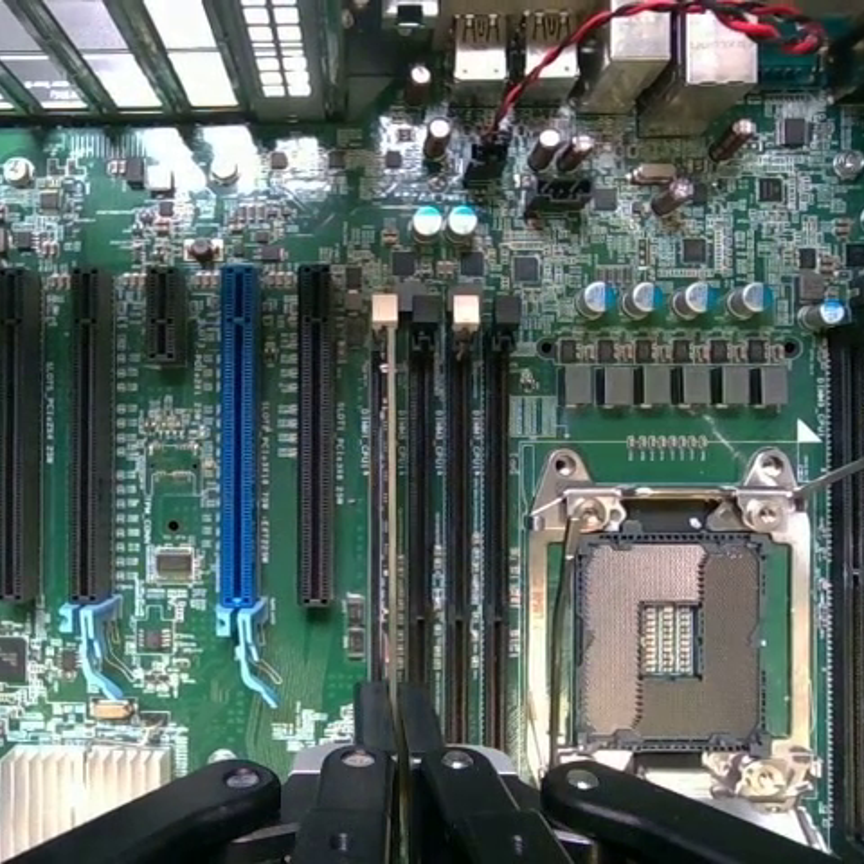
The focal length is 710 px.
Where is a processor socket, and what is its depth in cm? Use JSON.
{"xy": [666, 630], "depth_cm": 19.1}
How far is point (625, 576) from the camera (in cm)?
19.1
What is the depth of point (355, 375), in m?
0.196
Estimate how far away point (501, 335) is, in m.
0.183
